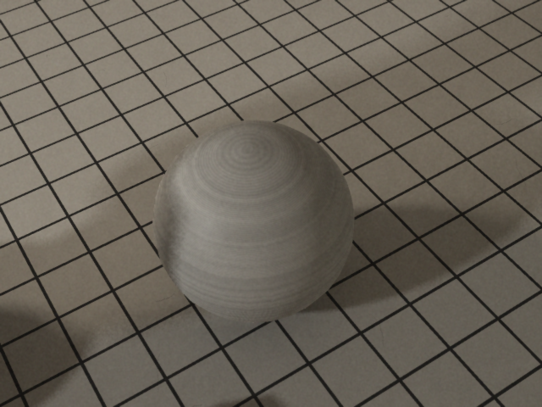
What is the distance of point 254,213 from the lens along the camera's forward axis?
0.741 ft

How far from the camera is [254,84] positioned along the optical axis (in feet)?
1.172

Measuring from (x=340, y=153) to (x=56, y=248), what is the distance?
0.121 metres

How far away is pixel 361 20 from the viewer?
0.386 meters

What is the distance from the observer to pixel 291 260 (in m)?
0.230

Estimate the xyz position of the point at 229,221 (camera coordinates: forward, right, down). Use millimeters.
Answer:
(226, -12, 5)

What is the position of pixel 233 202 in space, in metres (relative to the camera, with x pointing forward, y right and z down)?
(0.227, -0.011, 0.000)

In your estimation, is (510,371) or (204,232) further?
(510,371)

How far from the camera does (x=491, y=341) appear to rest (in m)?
0.263

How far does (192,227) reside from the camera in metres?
0.231

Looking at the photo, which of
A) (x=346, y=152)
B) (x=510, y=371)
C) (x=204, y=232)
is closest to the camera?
(x=204, y=232)

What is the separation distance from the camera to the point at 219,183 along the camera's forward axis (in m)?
0.229

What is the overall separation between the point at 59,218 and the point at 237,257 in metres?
0.110

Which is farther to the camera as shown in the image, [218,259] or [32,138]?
[32,138]

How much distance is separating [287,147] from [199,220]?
0.115ft

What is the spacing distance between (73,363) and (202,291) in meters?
0.060

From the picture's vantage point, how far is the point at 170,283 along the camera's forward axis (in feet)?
0.934

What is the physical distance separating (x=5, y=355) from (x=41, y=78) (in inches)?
5.90

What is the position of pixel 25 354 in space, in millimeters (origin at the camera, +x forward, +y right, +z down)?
(267, -84, 52)

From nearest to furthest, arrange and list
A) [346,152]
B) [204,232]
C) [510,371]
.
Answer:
[204,232] → [510,371] → [346,152]

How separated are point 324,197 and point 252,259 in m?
0.029

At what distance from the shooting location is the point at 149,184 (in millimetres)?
318
